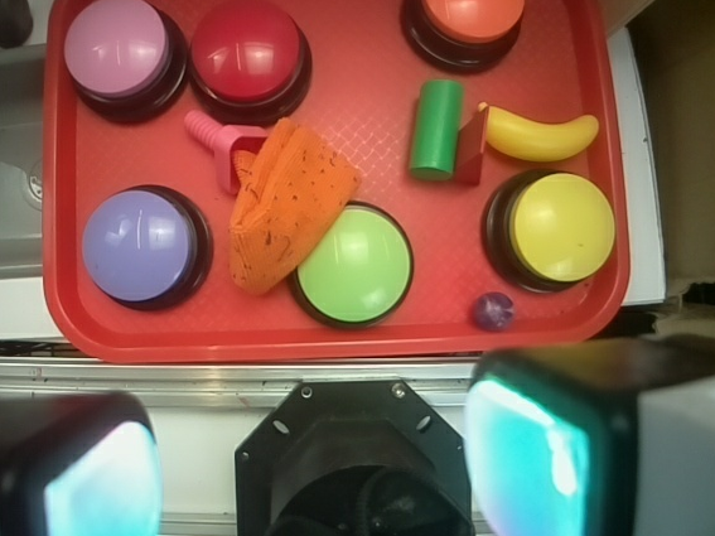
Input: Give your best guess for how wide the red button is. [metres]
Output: roughly 0.074 meters
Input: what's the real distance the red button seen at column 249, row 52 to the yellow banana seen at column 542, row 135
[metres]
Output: roughly 0.205 meters
